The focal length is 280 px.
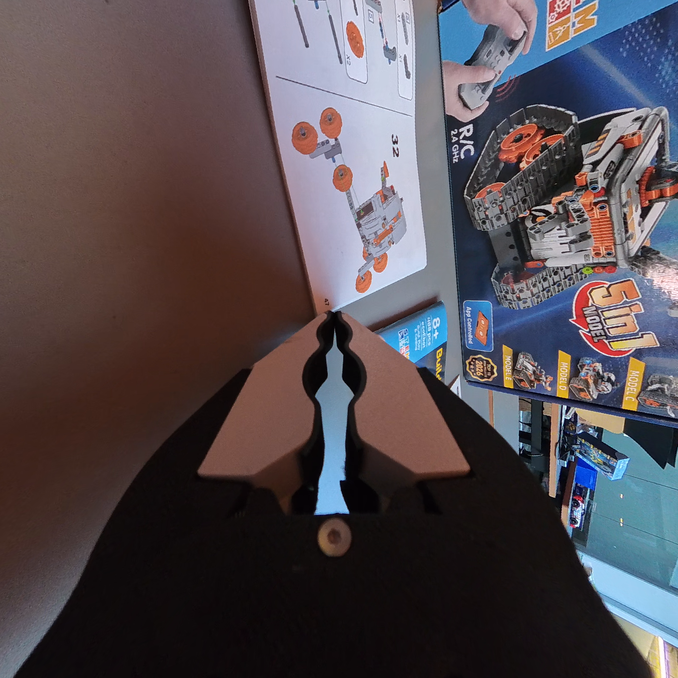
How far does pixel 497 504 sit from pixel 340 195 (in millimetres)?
149

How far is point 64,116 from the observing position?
0.250ft

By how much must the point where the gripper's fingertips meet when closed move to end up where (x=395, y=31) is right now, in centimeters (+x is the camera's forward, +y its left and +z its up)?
(1.2, -3.4, 16.5)

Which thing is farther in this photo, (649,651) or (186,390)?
(649,651)

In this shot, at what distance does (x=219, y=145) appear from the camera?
4.17 inches

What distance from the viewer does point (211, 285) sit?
10.8 cm

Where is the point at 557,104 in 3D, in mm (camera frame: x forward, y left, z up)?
(186, -143, 153)

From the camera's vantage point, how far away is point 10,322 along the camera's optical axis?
0.238 ft

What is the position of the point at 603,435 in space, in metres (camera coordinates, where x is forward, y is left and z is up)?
(3.687, -3.430, -1.256)

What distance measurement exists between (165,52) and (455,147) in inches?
8.57

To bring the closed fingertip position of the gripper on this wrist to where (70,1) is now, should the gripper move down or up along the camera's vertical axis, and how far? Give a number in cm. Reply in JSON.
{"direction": "up", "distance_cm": 7.5}

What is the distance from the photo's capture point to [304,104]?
12.9cm

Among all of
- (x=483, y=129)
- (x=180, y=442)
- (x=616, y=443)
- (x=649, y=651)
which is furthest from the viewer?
(x=649, y=651)

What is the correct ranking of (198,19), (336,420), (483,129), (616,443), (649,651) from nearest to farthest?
1. (198,19)
2. (336,420)
3. (483,129)
4. (616,443)
5. (649,651)

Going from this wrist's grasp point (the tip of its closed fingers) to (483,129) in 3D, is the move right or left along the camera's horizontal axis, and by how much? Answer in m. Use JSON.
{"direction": "right", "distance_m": 0.112}

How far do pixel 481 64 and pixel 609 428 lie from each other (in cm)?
218.1

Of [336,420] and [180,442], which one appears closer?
[180,442]

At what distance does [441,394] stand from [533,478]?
0.096ft

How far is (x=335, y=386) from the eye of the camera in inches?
6.50

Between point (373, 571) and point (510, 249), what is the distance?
0.260 meters

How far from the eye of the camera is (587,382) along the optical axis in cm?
23.7

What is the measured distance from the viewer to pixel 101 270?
84 mm

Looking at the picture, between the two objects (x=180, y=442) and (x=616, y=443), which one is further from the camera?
(x=616, y=443)

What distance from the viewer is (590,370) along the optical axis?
23.3 cm

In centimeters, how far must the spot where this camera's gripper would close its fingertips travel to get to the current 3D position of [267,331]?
4.1

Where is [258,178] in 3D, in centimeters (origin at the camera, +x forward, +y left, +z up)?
(11.8, 3.3, 6.7)

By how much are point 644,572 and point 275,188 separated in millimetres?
6835
